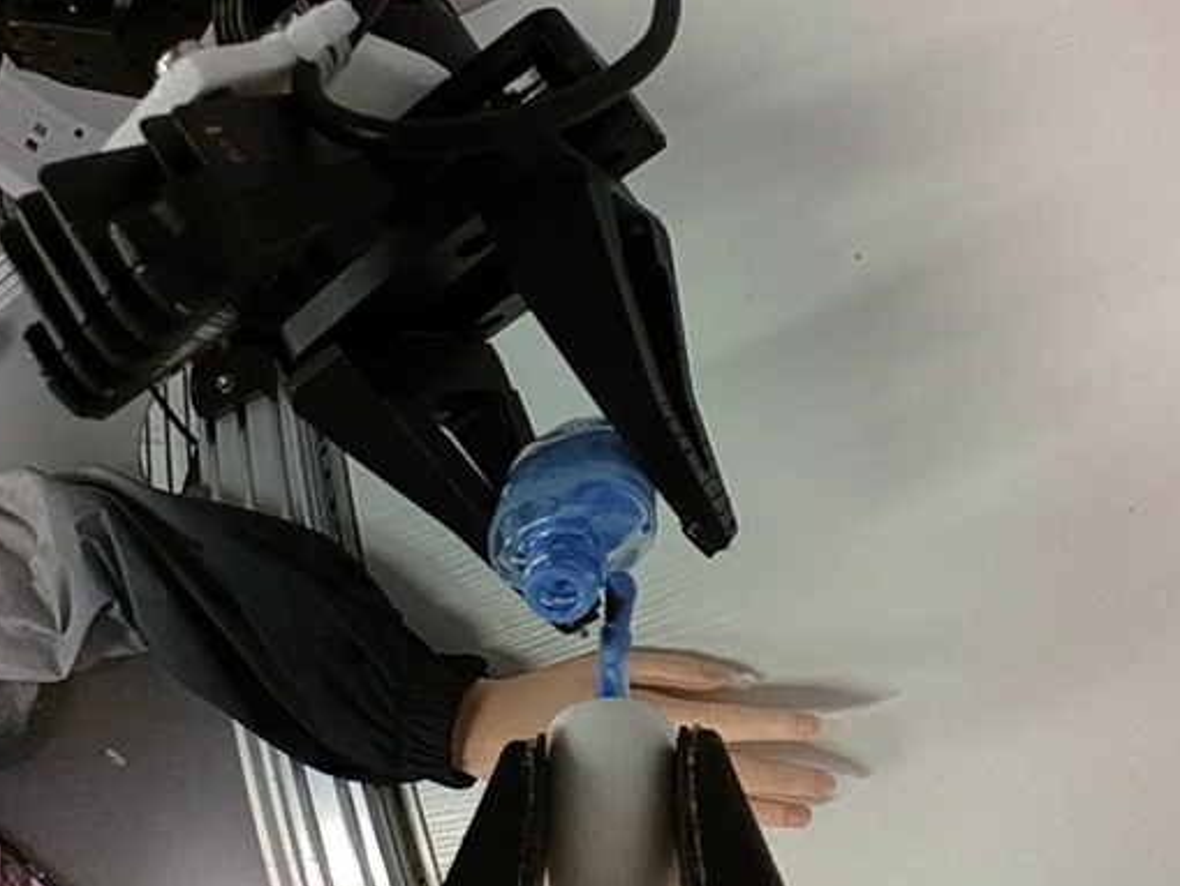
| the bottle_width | 33 millimeters |
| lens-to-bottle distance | 139 millimeters |
